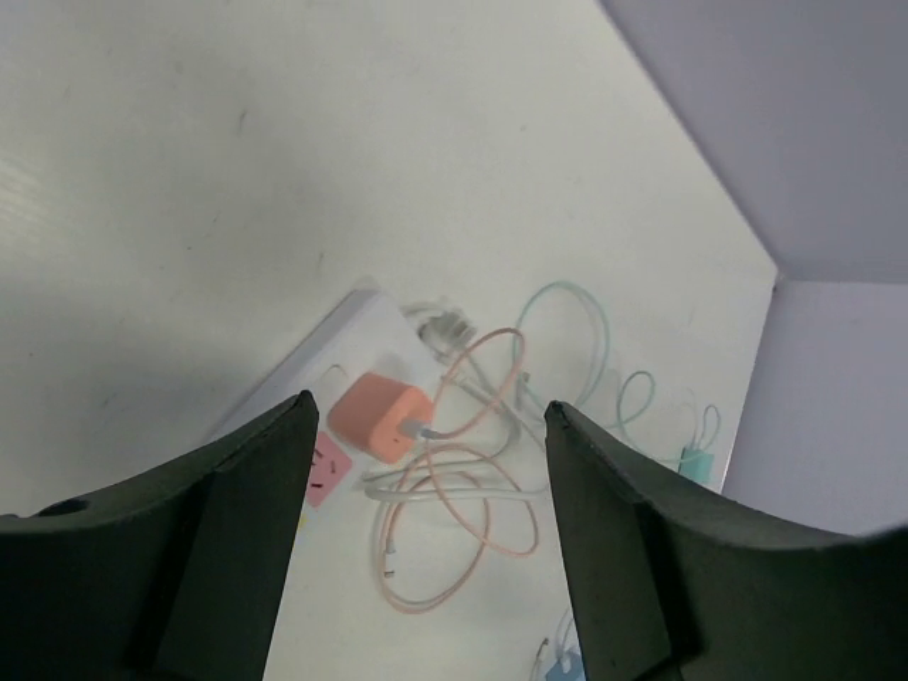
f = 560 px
Does the orange charger @ [373, 410] measure over 2 centimeters across? Format: JSON
=> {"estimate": true}
To move the white power strip @ [363, 336] onto the spot where the orange charger @ [373, 410] is, which way and how far in camera left/right, up/down and forward/back? Measure in centimeters. Positive means right and down and forward. Format: JSON
=> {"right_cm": 1.0, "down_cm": 4.0, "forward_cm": -2.8}
